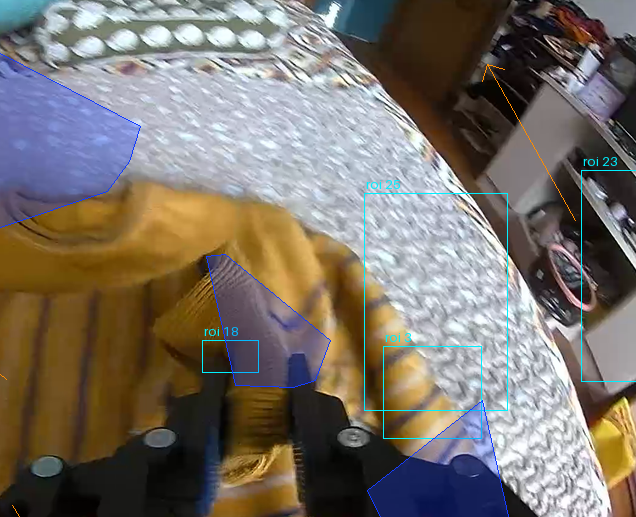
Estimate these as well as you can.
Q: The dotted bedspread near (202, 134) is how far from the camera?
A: 39.5 cm
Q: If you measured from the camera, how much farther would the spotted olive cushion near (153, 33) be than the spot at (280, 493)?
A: 27.7 cm
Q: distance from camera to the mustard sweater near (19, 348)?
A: 18.1 cm
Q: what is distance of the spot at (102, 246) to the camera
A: 25.4 cm
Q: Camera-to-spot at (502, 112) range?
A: 184.0 cm
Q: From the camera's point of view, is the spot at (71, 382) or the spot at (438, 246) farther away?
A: The spot at (438, 246)
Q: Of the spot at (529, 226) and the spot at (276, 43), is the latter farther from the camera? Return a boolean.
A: False
